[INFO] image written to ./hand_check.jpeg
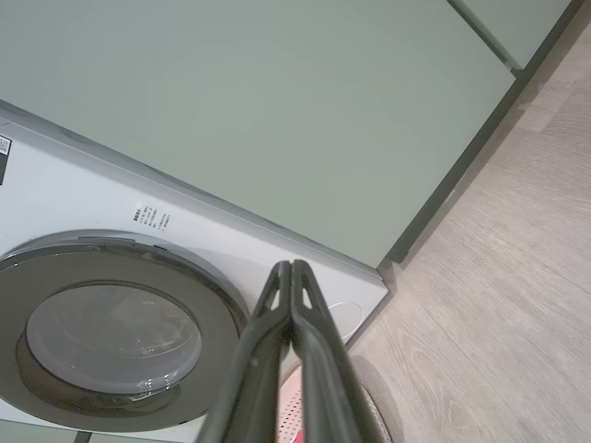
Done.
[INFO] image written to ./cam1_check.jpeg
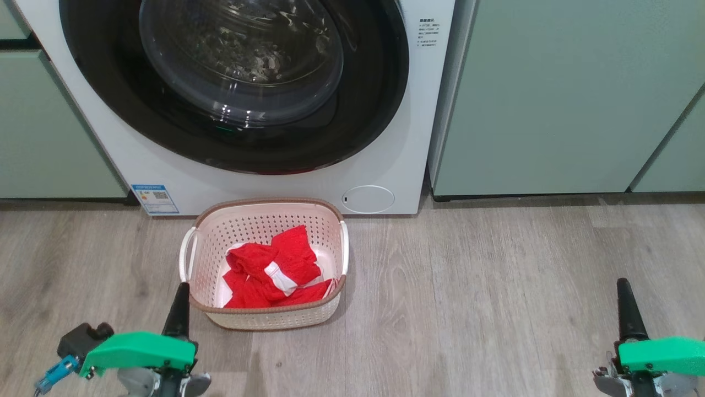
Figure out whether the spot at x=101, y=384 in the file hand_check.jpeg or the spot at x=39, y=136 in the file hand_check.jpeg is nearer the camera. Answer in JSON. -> {"result": "spot at x=39, y=136 in the file hand_check.jpeg"}
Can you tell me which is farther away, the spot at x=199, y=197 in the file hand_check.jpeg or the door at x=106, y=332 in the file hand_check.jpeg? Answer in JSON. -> {"result": "door at x=106, y=332 in the file hand_check.jpeg"}
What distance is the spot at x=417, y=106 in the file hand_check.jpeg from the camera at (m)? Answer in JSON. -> {"result_m": 0.519}
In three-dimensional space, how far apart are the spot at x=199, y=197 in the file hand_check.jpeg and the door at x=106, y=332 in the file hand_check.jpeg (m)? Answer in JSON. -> {"result_m": 0.352}
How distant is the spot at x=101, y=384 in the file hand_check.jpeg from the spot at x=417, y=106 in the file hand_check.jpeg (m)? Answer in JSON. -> {"result_m": 0.829}
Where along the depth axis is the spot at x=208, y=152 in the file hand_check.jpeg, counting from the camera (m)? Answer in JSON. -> {"result_m": 0.467}
